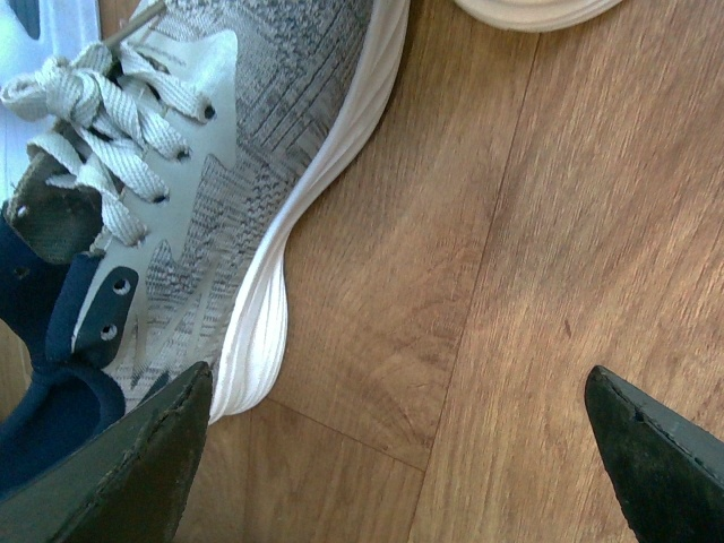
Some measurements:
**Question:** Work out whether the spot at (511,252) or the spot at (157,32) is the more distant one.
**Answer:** I think the spot at (511,252).

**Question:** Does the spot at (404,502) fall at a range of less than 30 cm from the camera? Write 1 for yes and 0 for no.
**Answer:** 1

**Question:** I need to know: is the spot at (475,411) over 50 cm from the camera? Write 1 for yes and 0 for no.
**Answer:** 0

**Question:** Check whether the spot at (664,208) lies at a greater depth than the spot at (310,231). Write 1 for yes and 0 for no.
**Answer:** 0

